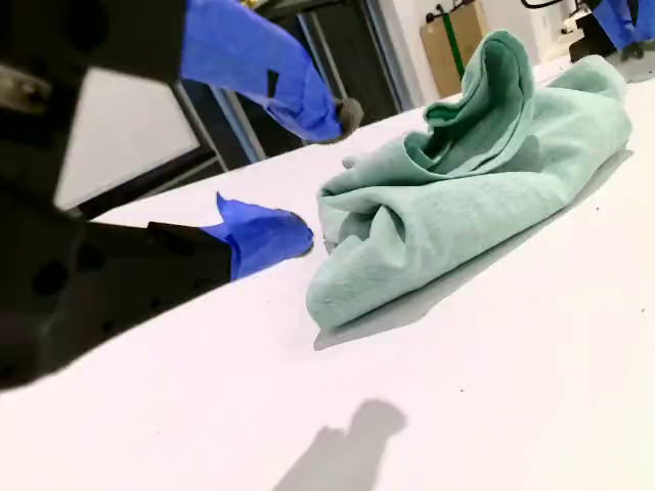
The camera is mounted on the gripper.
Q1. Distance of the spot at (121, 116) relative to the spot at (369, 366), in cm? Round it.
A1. 121 centimeters or so.

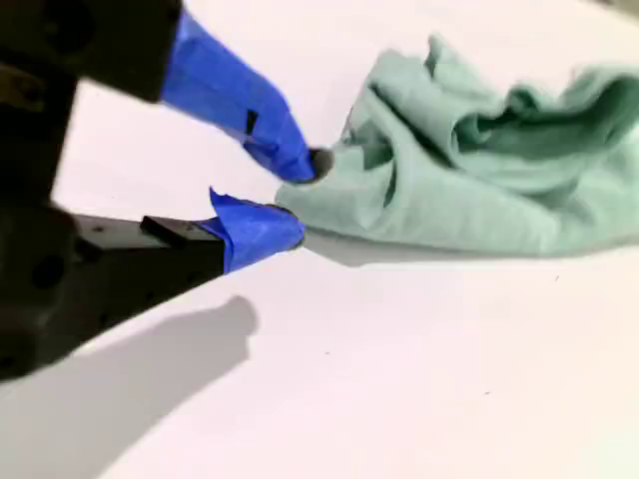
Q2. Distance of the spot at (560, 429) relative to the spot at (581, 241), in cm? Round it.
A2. 9 centimeters or so.

